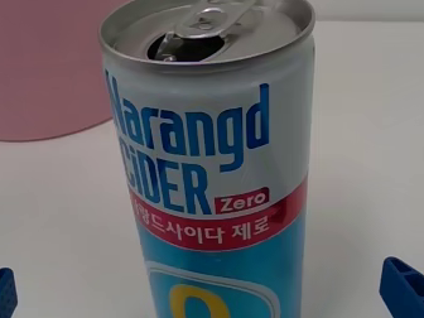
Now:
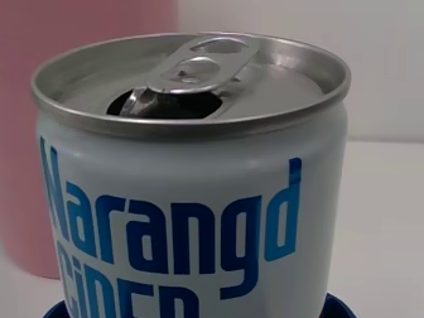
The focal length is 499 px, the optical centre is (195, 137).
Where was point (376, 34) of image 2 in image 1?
out of view
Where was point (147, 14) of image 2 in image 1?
out of view
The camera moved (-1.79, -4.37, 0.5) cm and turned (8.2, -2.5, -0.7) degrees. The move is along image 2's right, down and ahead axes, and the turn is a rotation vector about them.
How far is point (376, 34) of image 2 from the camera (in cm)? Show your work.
Match in image 1: out of view, so can't triangulate
Depth ~ 40.6 cm
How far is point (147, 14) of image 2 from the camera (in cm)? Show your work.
Match in image 1: out of view, so can't triangulate
Depth ~ 27.0 cm
